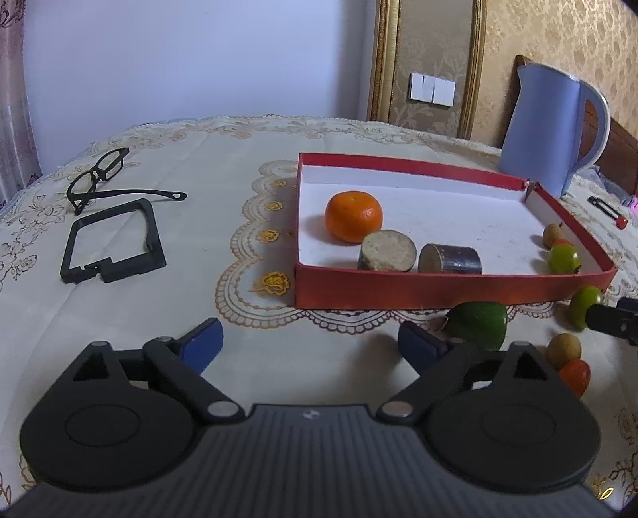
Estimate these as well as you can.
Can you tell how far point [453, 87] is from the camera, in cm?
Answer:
78.0 cm from the camera.
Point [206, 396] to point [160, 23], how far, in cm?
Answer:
roughly 101.2 cm
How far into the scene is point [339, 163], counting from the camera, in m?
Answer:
It's 0.300 m away.
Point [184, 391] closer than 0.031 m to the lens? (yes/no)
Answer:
no
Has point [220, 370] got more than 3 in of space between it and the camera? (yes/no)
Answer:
yes
